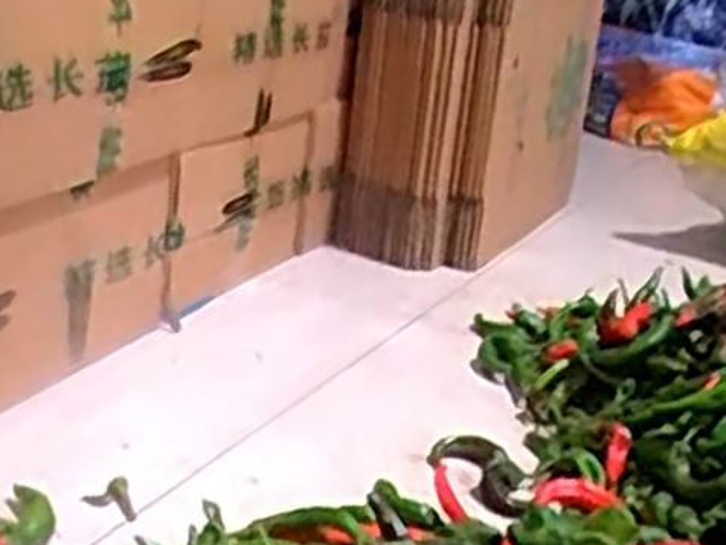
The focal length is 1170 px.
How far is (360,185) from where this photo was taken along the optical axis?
144.3cm

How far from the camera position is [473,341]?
4.060 ft

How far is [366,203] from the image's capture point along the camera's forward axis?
1439mm

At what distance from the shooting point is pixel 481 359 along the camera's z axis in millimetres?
1192

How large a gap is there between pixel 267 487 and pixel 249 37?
468 millimetres

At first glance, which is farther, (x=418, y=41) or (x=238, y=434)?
(x=418, y=41)

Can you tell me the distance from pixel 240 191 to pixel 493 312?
0.306 metres

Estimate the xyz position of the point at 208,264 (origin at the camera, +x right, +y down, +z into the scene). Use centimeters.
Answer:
(-16.0, -0.8, 120.7)

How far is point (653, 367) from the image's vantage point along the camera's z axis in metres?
1.068

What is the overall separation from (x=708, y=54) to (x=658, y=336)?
4.825ft

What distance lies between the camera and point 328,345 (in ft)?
4.066

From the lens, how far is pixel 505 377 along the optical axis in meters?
1.147

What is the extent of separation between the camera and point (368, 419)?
3.522ft

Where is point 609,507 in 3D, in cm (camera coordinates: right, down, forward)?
(18.0, 17.2, 85.9)

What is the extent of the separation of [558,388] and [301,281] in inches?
15.03

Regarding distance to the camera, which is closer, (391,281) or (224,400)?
(224,400)

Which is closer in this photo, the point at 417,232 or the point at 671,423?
the point at 671,423

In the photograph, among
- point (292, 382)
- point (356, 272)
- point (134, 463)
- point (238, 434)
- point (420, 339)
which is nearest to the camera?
point (134, 463)

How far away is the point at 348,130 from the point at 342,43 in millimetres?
118

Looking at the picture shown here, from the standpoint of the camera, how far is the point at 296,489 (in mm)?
889

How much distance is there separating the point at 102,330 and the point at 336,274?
40.4cm

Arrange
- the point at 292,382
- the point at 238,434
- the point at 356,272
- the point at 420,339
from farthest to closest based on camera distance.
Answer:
1. the point at 356,272
2. the point at 420,339
3. the point at 292,382
4. the point at 238,434

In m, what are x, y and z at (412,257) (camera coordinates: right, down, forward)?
(0.062, -0.019, 1.458)
